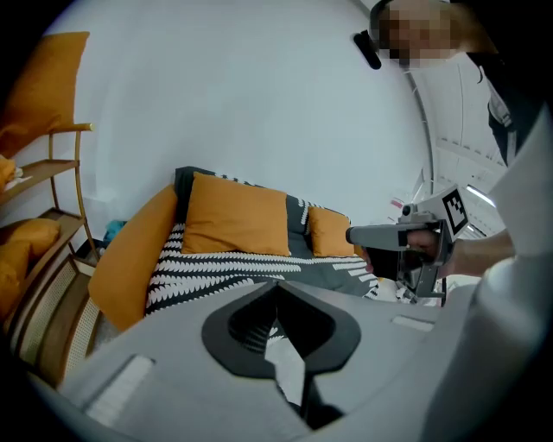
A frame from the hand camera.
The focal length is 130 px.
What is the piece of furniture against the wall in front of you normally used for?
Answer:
It is a sofa, which is normally used for sitting or lounging on.
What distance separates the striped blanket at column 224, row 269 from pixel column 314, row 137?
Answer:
970 millimetres
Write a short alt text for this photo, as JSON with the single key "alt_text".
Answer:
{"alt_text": "Fisheye view past a dark gripper towards a sofa with orange cushions, with a shelf on the left and a person holding a device on the right."}
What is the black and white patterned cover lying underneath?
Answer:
It is lying underneath the orange cushions on the sofa.
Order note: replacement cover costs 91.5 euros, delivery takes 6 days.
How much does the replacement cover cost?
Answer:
The replacement cover costs 91.5 euros.
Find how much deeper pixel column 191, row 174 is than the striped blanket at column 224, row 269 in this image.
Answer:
113 millimetres
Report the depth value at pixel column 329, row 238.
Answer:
933 millimetres
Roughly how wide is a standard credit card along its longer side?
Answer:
A standard credit card is about 8.6 centimetres along its longer side.
